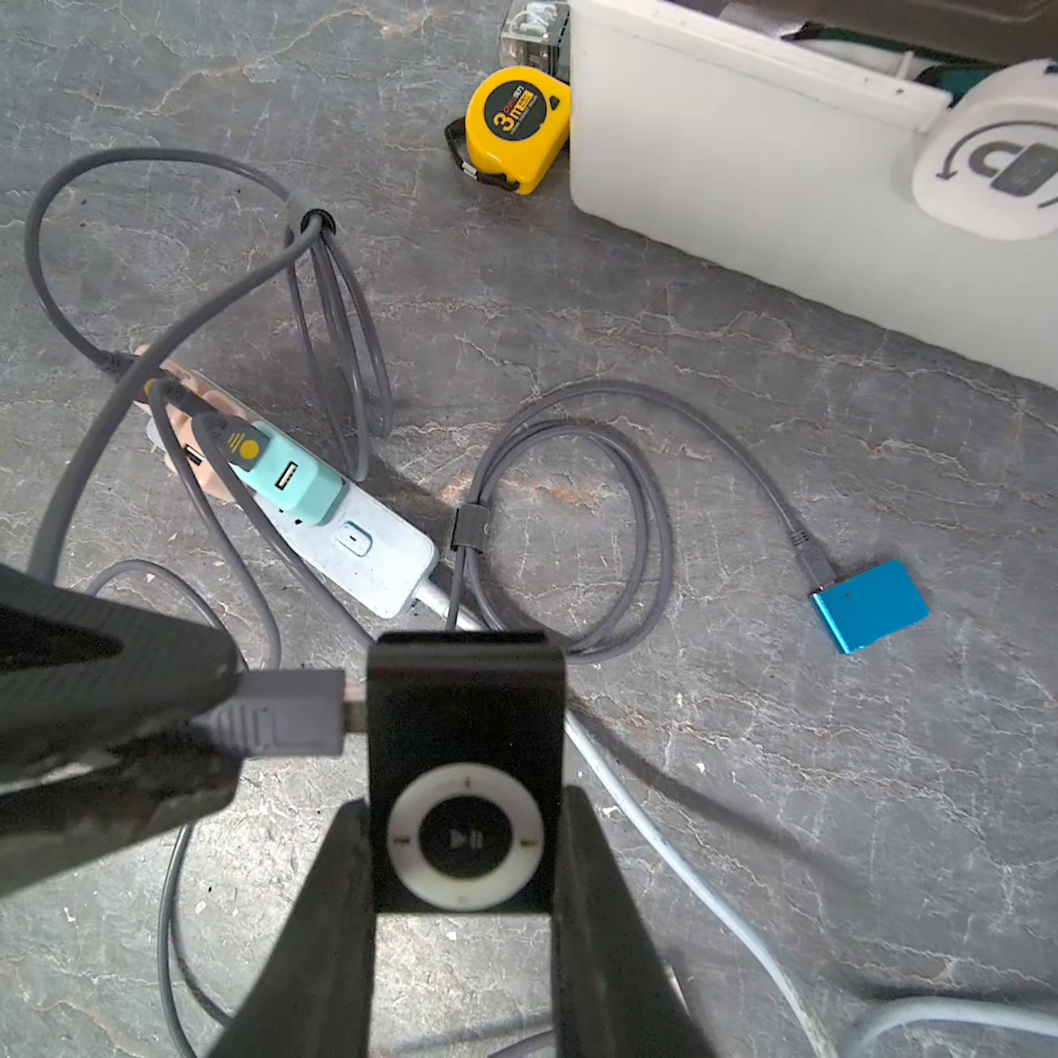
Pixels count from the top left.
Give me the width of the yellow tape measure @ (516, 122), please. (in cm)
6 centimeters
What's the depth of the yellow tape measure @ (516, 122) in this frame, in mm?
The depth is 326 millimeters.
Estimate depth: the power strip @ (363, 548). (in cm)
It's about 29 centimeters away.
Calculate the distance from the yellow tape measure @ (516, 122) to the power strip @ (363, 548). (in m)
About 0.23 meters.
